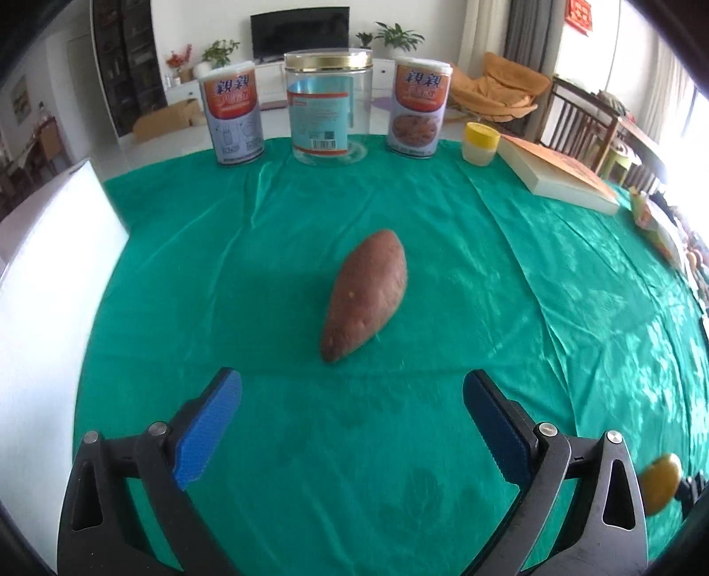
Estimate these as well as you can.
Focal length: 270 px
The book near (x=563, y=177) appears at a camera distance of 25.7 cm.
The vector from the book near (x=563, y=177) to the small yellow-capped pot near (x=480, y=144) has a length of 12.9 cm.
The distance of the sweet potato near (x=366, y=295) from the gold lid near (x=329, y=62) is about 21.3 cm.
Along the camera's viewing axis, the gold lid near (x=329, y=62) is 17.8 cm out.
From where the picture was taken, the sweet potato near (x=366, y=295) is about 13.6 cm away.
